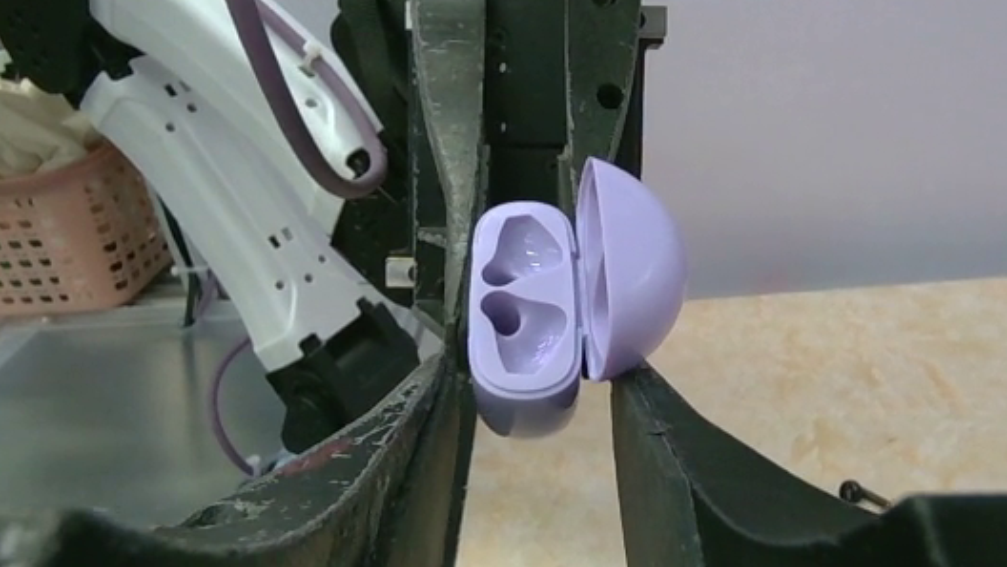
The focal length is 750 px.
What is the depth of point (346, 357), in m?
0.46
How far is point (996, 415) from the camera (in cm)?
56.1
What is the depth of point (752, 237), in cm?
78.2
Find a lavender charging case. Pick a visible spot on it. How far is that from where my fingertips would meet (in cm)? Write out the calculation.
Where the fingertips would meet: pixel (539, 369), depth ≈ 14.9 cm
Lavender charging case: pixel (569, 304), depth ≈ 13.9 cm
Ahead = object depth - fingertip depth = 13.9 - 14.9 = -1.0 cm
Right of the fingertips ≈ 0.6 cm
Down from the fingertips ≈ -1.3 cm
Straight-line distance = √(ahead² + right² + down²) = √((-1.0)² + 0.6² + (-1.3)²) = 1.7 cm
